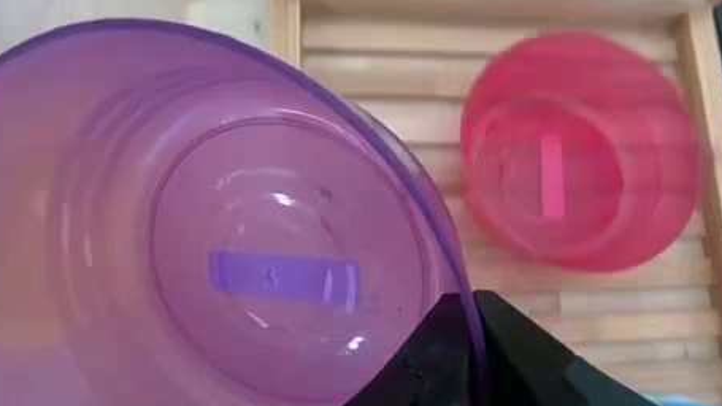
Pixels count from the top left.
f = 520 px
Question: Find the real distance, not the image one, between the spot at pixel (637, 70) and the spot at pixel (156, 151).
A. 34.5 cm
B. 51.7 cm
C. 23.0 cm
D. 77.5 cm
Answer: C

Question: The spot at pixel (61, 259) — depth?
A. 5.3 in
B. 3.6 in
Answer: A

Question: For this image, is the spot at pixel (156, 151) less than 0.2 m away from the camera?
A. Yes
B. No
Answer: A

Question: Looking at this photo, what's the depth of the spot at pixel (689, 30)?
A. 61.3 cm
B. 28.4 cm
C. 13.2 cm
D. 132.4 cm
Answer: B

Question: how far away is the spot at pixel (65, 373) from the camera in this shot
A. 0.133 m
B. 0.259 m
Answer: A

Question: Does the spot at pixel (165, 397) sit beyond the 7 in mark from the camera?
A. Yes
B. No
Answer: B

